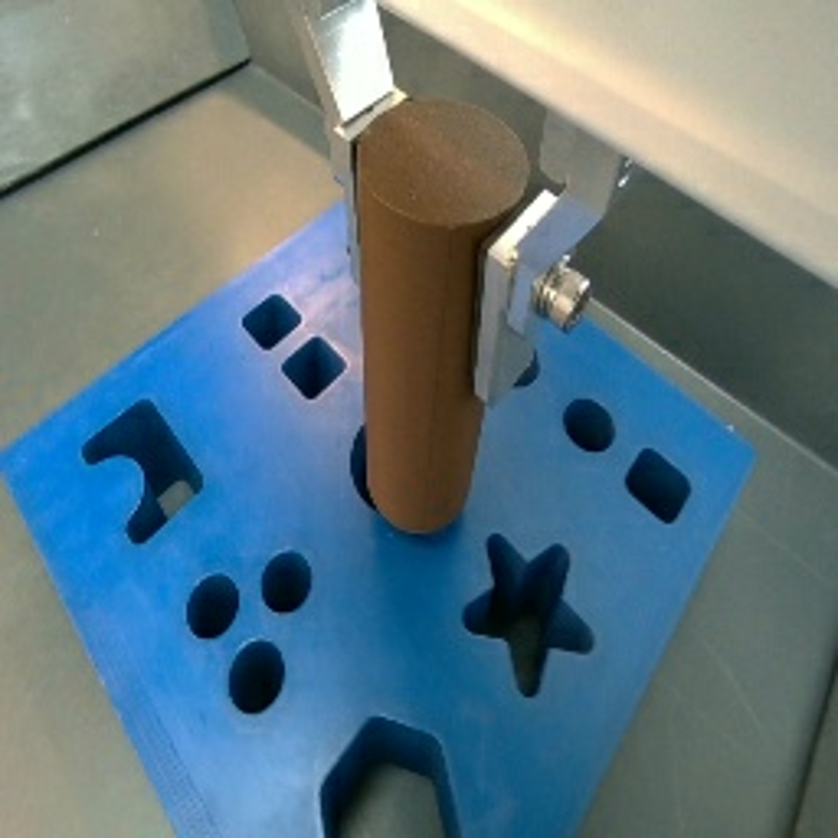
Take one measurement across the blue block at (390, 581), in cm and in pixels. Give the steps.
Physical size ~ 24.4 cm
Edge pixels: (51, 416), (637, 701)
Size in pixels = sqrt((637 - 51)**2 + (701 - 416)**2) = 652 px
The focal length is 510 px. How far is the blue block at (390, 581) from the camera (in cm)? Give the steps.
Distance from the camera = focal length * physical size / size in pixels = 510 * 24.4 / 652 = 19.1 cm
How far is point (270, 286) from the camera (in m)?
0.26
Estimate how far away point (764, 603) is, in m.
0.24
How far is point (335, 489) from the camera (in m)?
0.20
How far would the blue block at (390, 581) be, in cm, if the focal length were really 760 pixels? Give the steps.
Distance from the camera = focal length * physical size / size in pixels = 760 * 24.4 / 652 = 28.4 cm
